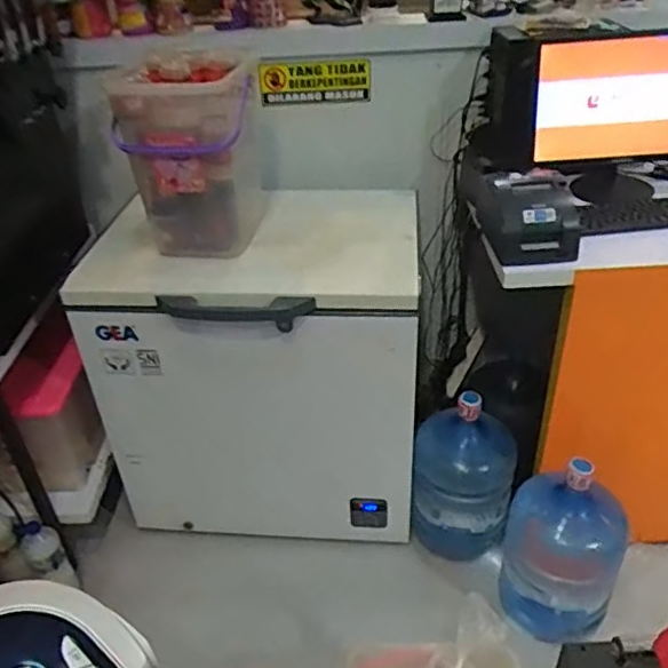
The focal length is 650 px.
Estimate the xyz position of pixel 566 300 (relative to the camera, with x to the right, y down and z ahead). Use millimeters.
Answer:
(498, -72, 1389)

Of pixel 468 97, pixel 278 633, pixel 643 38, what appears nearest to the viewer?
pixel 643 38

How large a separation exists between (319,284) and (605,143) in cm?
80.5

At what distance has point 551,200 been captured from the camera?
135.4cm

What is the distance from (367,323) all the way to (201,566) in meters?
0.872

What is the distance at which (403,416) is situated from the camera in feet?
5.341

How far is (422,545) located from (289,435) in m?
0.469

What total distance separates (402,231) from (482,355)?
2.415ft

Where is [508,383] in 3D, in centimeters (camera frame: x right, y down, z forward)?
(48.5, 13.8, 180.3)

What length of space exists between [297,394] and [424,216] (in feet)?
2.145

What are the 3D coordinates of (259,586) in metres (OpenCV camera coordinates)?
(-0.197, 0.663, 1.707)

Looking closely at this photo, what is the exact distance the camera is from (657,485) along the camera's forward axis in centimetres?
153.5

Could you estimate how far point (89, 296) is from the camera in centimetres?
149.8

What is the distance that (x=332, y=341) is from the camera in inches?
58.63

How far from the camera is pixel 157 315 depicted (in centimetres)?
148.2

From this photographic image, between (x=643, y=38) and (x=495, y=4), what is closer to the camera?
(x=643, y=38)

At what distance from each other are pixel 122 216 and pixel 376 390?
2.992 ft

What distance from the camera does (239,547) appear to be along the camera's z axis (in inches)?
72.58

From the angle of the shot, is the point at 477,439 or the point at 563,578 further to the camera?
the point at 477,439

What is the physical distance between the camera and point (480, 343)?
2100mm

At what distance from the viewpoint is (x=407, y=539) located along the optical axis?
1.784m

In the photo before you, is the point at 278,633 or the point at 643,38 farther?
the point at 278,633

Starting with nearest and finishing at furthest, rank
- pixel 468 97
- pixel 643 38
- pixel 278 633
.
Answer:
1. pixel 643 38
2. pixel 278 633
3. pixel 468 97
